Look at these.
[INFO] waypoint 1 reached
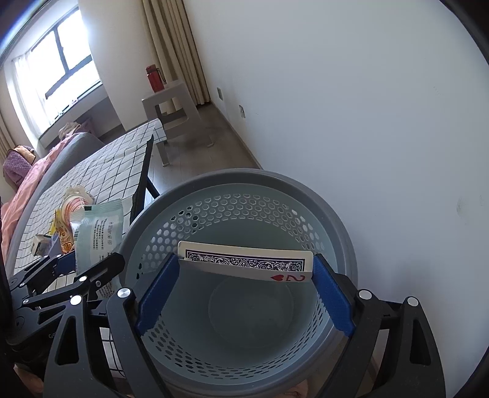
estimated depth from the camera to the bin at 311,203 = 19.2 centimetres.
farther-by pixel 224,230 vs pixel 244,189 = 5.6 centimetres.
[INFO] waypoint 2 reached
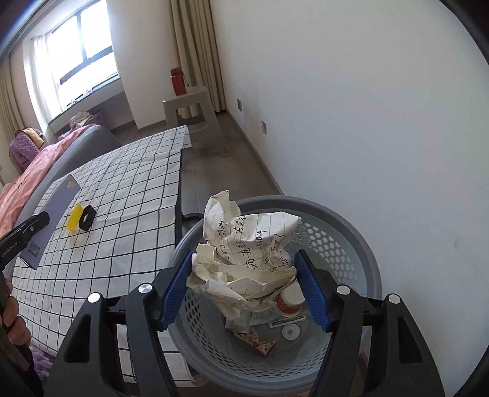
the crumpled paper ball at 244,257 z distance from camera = 10.1 centimetres.
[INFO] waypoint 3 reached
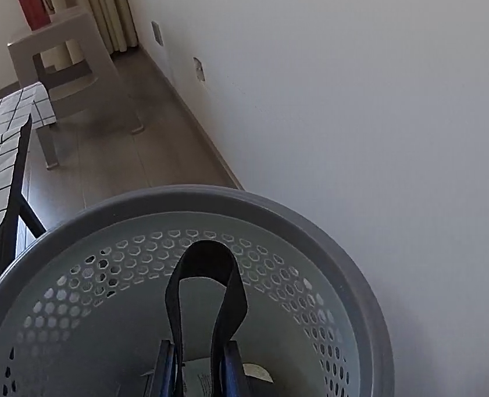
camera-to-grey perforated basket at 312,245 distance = 21.8 centimetres.
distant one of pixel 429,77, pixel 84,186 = Pixel 84,186.
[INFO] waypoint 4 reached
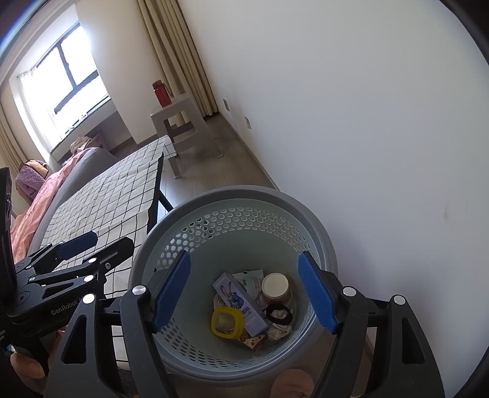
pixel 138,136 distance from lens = 187.3 centimetres.
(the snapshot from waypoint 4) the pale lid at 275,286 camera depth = 33.8 centimetres.
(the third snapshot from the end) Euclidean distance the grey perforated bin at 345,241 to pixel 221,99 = 192.2 centimetres.
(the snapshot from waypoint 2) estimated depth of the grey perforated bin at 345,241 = 23.1 centimetres.
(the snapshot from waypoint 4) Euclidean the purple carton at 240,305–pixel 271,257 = 11.5 centimetres.
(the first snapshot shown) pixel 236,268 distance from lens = 10.9 centimetres.
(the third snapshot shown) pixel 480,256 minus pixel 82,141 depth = -96.3 centimetres.
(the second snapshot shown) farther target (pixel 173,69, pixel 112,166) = Pixel 173,69.
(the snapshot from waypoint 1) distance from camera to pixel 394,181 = 19.4 centimetres.
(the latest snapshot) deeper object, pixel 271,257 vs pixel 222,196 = Pixel 271,257.
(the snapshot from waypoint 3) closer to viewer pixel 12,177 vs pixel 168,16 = Pixel 12,177.
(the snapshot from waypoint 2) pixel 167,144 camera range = 49.8 centimetres.
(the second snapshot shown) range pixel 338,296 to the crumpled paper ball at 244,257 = 5.4 centimetres.
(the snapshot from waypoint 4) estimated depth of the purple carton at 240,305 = 33.9 centimetres.
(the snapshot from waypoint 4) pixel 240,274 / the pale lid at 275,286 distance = 10.2 centimetres.
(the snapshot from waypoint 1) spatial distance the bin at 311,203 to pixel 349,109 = 17.2 centimetres.
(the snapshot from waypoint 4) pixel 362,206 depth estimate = 28.3 centimetres.
